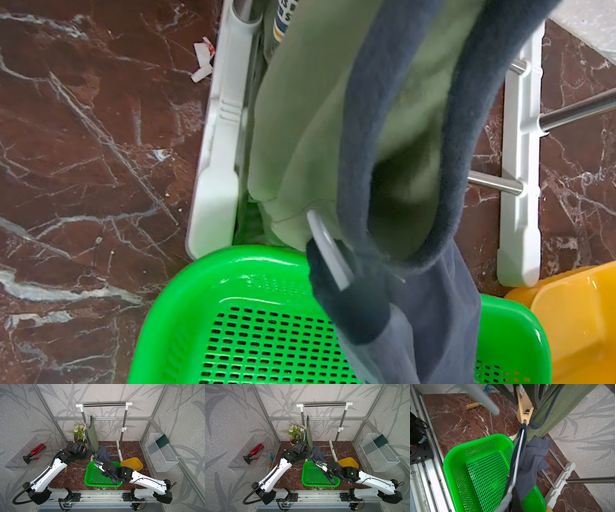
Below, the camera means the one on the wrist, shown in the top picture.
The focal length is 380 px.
does the camera sit more than 310 mm from the surface at (x=578, y=221)
True or false? -> true
Find the distance between the surface at (x=245, y=264) and the camera. Answer in a sentence. -> In this image, the depth of the surface at (x=245, y=264) is roughly 281 mm.
What is the Euclidean distance between the surface at (x=486, y=80) and the surface at (x=578, y=221)? Answer in a sentence. -> The vector from the surface at (x=486, y=80) to the surface at (x=578, y=221) has a length of 589 mm.
What's the length of the vector from the surface at (x=604, y=109) to the surface at (x=146, y=224)? Answer in a sentence. -> The surface at (x=146, y=224) lies at a distance from the surface at (x=604, y=109) of about 468 mm.
What's the front-to-back distance from the surface at (x=486, y=80) to the surface at (x=146, y=224), relative to the camera? Answer in a sentence. -> Taking the surface at (x=486, y=80) as the reference, the surface at (x=146, y=224) is farther away by 270 mm.
Which is the far one, the surface at (x=585, y=94) or the surface at (x=604, y=109)? Answer in a sentence. -> As for the surface at (x=585, y=94) and the surface at (x=604, y=109), the farther away is the surface at (x=585, y=94).
